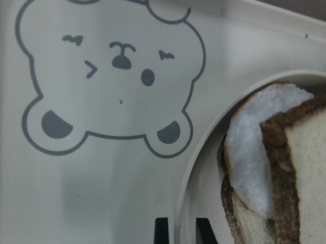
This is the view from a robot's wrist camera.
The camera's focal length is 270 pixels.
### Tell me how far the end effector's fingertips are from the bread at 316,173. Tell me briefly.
Estimated at 8.6 centimetres.

